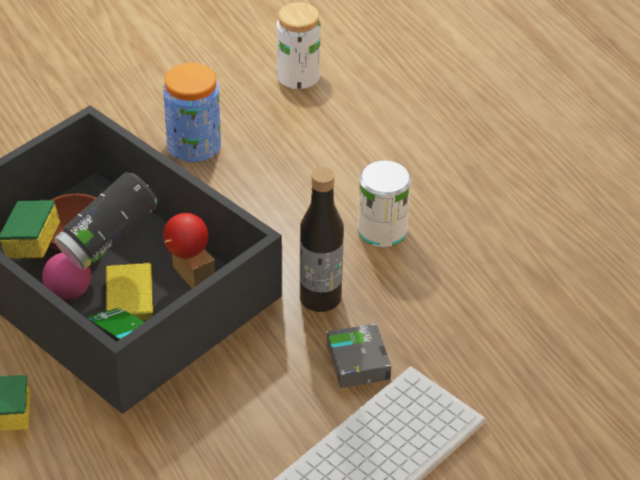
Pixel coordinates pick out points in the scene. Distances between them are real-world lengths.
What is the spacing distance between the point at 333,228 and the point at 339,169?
32.9 cm

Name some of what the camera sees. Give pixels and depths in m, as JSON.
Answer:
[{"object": "box", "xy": [358, 355], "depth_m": 2.084}, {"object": "card", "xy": [117, 321], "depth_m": 2.103}]

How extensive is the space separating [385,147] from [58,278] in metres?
0.584

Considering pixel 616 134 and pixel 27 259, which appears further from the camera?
pixel 616 134

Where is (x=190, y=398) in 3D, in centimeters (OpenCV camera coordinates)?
(-17.2, 21.0, 206.3)

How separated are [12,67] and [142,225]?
451 mm

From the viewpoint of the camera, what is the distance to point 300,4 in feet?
8.154

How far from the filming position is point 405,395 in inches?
80.86

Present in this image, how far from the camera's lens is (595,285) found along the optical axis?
2225 millimetres

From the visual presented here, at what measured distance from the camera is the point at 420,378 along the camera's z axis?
2074mm

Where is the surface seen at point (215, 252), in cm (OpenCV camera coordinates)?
(-15.1, 1.8, 224.4)

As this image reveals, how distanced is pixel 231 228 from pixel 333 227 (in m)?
0.171

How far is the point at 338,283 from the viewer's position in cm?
215.7

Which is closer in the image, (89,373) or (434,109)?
(89,373)

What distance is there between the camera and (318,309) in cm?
217.6

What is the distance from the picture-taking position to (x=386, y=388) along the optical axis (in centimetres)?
206.2

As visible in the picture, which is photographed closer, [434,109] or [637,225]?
[637,225]

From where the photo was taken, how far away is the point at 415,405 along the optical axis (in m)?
2.038
